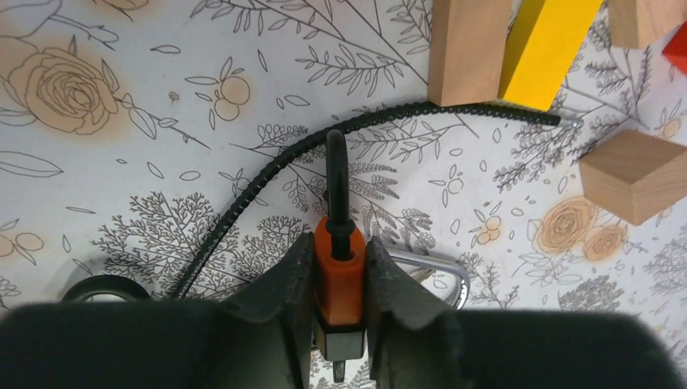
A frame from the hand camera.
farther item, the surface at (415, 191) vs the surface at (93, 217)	the surface at (415, 191)
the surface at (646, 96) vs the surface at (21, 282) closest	the surface at (21, 282)
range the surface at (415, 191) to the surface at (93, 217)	0.133m
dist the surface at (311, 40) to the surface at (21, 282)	0.148m
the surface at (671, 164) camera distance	0.153m
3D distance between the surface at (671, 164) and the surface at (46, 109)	0.245m
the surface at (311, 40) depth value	0.121m
